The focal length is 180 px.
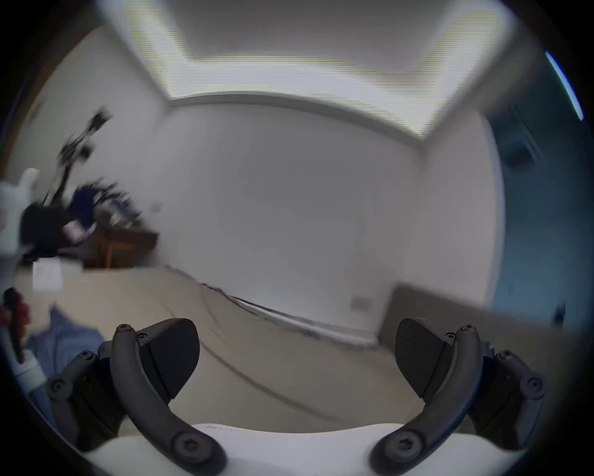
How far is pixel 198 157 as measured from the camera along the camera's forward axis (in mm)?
1481

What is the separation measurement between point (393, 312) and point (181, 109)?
3229mm

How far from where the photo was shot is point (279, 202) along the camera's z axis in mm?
1388

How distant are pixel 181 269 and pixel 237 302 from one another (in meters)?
0.667

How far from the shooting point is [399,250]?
4.271 feet

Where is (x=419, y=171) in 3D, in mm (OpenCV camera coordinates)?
(1161, -638, 1333)

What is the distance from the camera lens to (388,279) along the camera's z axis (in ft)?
4.244

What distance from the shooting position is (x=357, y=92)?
1136mm

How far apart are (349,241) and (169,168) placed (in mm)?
1976

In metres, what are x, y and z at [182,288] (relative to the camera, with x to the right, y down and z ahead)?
(-0.846, 0.369, 1.087)

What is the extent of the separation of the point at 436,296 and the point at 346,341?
658mm

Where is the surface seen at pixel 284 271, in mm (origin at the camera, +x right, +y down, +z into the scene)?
(-99, 258, 1346)

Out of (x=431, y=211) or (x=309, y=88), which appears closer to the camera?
(x=431, y=211)

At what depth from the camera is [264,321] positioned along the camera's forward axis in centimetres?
108.4

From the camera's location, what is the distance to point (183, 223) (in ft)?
4.694

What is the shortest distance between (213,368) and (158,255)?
1463 mm

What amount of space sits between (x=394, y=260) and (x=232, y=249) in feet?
4.372

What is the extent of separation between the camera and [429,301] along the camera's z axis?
80.1 centimetres

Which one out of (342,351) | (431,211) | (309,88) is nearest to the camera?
(342,351)

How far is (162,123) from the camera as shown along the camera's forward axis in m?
1.582

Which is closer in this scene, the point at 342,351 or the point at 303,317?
the point at 342,351

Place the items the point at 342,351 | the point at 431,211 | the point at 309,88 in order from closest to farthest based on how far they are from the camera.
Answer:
the point at 342,351 → the point at 431,211 → the point at 309,88

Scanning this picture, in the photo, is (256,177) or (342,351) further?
(256,177)
